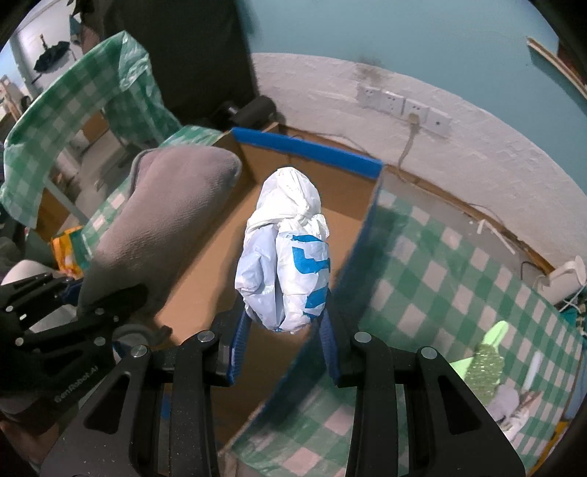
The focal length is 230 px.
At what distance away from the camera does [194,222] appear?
0.532 ft

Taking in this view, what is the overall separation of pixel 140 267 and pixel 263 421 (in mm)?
199

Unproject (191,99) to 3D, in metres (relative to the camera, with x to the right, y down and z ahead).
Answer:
(-0.350, -0.519, 0.684)

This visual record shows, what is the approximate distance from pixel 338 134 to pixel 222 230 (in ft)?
2.45

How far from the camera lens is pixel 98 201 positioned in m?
1.04

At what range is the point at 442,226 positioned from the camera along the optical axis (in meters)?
0.27

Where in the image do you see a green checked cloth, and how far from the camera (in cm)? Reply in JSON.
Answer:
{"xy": [459, 264], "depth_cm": 24.2}

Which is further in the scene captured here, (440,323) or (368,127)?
(368,127)

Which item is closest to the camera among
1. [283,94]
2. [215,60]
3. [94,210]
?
[215,60]

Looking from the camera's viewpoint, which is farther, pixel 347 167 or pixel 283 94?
pixel 283 94

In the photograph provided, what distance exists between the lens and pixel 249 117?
821mm

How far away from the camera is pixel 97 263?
0.10m

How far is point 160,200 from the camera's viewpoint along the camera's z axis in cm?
15.0

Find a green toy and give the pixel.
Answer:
(484, 363)

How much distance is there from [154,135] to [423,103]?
831mm

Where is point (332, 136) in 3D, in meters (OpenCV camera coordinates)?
(0.207, -0.437, 0.890)

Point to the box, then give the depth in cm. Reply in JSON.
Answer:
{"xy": [206, 275], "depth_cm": 30.1}

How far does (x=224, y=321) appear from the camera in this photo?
88 millimetres

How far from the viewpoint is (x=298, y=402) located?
19.1 centimetres

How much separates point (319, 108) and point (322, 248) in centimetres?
89.2
